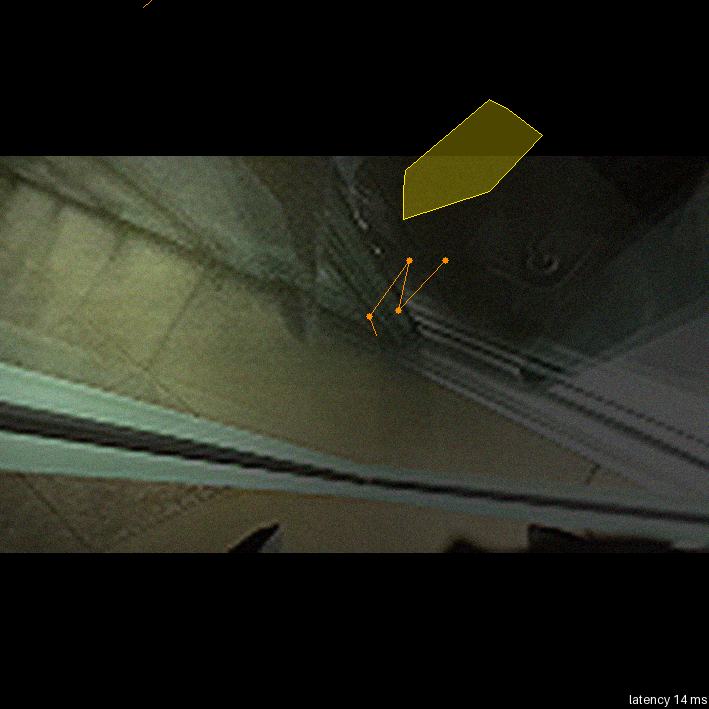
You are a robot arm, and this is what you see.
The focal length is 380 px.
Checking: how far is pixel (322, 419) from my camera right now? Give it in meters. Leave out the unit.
1.26
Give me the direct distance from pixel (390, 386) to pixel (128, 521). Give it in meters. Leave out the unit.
0.96
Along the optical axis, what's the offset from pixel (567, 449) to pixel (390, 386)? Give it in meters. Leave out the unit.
0.18
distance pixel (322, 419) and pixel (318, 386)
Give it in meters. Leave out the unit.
0.11
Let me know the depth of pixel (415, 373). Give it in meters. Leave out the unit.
1.23
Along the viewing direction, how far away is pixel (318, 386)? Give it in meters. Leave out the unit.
1.26
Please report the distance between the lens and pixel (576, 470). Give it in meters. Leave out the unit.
1.06
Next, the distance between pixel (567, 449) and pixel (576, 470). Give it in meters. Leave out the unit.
0.06
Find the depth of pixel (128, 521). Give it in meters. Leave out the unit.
1.24
